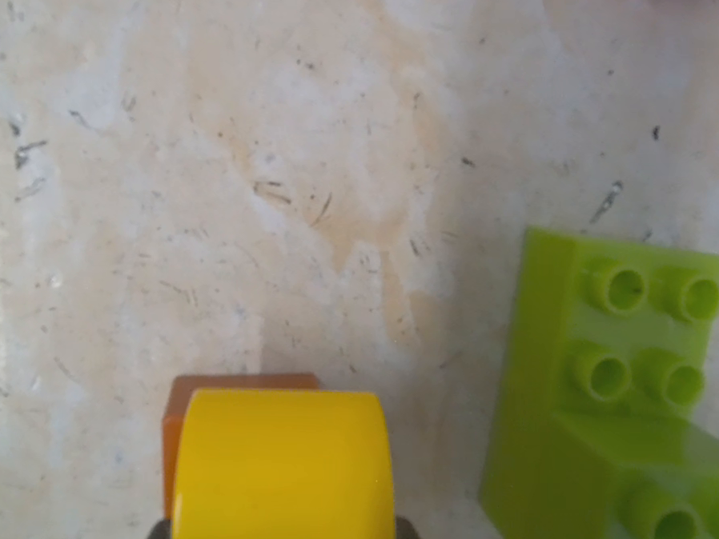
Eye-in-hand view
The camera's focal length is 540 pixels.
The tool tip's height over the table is 2.6 centimeters.
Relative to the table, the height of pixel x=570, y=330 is 1.8 centimeters.
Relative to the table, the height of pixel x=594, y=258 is 1.7 centimeters.
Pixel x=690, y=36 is 0.0 centimeters above the table.
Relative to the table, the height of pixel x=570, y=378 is 1.8 centimeters.
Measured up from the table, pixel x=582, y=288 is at 1.8 centimeters.
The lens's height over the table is 11.4 centimeters.
